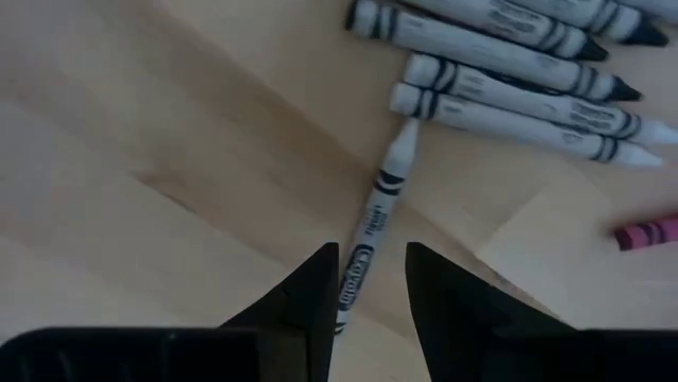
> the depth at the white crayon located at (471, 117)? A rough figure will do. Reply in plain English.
Roughly 4 inches.
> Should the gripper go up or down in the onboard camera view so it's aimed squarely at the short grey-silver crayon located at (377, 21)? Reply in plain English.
Direction: up.
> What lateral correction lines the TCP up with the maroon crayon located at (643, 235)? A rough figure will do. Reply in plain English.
Just about 4 inches to the right.
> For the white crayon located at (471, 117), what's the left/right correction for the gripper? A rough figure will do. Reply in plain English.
About 1 inch to the right, I think.
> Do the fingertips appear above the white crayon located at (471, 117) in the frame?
No.
